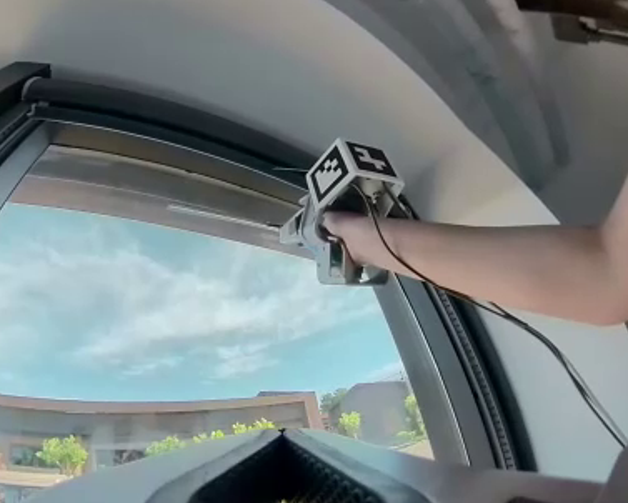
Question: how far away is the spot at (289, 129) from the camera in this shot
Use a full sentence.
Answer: The spot at (289, 129) has a depth from the camera of 482 mm.

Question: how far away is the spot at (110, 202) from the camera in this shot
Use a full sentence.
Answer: The spot at (110, 202) has a depth from the camera of 375 mm.

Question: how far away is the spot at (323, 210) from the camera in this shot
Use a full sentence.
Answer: The spot at (323, 210) has a depth from the camera of 293 mm.

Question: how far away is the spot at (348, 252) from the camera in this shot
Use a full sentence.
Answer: The spot at (348, 252) has a depth from the camera of 294 mm.

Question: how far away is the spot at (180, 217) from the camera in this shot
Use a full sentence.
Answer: The spot at (180, 217) has a depth from the camera of 457 mm.

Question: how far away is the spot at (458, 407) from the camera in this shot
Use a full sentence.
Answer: The spot at (458, 407) has a depth from the camera of 406 mm.

